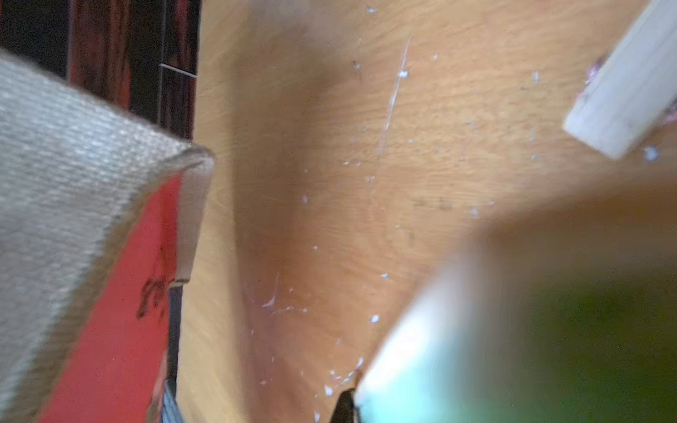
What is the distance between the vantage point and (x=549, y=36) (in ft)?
0.350

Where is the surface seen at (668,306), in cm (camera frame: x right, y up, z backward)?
(8.9, -2.4, -7.5)

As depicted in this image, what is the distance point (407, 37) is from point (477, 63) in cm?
4.6

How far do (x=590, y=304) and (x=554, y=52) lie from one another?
0.080m

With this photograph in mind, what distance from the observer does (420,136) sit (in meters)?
0.148

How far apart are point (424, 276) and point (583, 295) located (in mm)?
60

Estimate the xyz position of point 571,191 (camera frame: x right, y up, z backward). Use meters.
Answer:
(0.075, 0.006, -0.094)

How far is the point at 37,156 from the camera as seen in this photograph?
0.091 metres

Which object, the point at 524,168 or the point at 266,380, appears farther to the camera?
the point at 266,380

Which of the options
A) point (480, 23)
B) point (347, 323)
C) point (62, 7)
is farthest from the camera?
point (62, 7)

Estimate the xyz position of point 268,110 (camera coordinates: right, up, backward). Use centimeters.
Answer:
(-5.9, 8.1, -27.7)

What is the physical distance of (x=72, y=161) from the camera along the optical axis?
92mm

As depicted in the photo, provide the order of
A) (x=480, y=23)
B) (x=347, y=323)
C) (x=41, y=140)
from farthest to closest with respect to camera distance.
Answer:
(x=347, y=323) → (x=480, y=23) → (x=41, y=140)

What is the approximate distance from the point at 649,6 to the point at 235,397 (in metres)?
0.374

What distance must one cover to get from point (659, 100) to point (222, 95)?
1.256ft

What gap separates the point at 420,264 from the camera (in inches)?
5.45

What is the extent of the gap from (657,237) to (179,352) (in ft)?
1.836

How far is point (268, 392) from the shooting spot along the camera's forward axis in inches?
9.91

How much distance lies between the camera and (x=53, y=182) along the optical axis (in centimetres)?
9.0

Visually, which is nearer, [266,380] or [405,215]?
[405,215]

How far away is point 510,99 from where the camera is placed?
0.115 m

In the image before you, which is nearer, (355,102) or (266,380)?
(355,102)

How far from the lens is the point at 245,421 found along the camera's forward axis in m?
0.285
